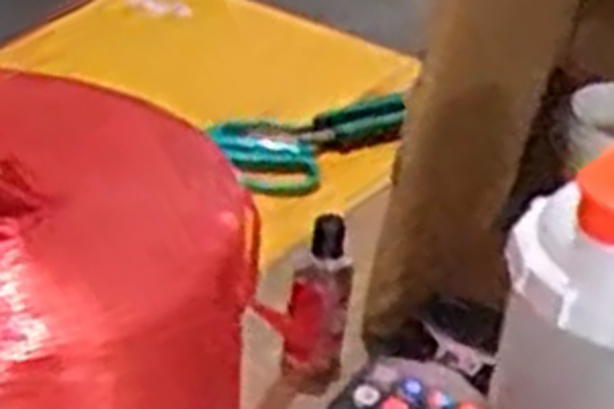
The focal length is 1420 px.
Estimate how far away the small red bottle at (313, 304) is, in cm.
75.8
